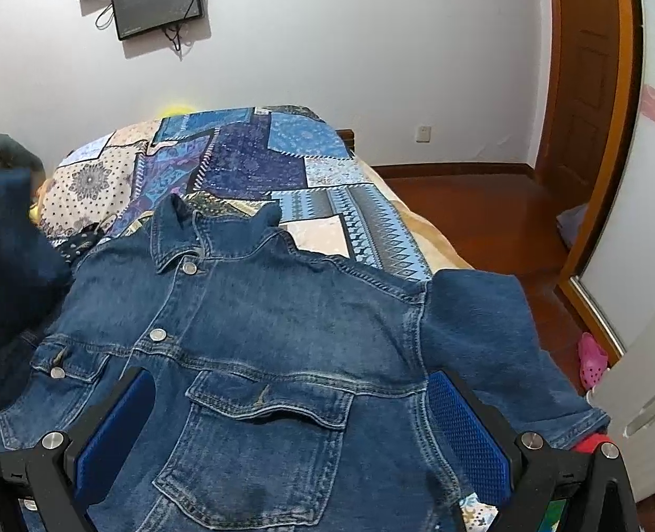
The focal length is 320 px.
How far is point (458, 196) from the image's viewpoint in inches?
64.25

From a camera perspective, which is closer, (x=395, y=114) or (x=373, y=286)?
(x=373, y=286)

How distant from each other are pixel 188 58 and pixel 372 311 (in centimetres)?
146.4

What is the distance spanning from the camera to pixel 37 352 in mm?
253

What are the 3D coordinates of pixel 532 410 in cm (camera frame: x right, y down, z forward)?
(15.2, 10.0, 18.5)

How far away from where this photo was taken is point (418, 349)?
0.808 feet

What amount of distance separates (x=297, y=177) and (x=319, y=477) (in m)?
0.552

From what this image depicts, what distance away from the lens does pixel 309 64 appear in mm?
1313

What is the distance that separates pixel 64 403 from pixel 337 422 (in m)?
0.250

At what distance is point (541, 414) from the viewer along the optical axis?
181mm

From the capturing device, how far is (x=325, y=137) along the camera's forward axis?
0.784 metres

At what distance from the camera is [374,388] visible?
0.247 metres

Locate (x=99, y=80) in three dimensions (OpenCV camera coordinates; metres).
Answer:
(-1.047, -0.915, 1.078)

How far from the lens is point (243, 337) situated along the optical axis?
293 millimetres

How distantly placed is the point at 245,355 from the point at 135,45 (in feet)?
5.064

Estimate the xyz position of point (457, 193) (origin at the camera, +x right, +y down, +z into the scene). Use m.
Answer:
(0.715, -0.397, 1.652)

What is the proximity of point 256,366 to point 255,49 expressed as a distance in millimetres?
1455

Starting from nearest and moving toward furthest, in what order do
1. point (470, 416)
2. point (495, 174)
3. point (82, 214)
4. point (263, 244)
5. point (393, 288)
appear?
point (470, 416) → point (393, 288) → point (263, 244) → point (82, 214) → point (495, 174)

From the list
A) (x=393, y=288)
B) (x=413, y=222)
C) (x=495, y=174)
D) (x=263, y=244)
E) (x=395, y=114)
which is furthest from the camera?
(x=495, y=174)

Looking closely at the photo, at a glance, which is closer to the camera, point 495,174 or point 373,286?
point 373,286

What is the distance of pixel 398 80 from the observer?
1.434 meters

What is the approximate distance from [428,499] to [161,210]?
42.0cm

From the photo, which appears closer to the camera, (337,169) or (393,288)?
(393,288)
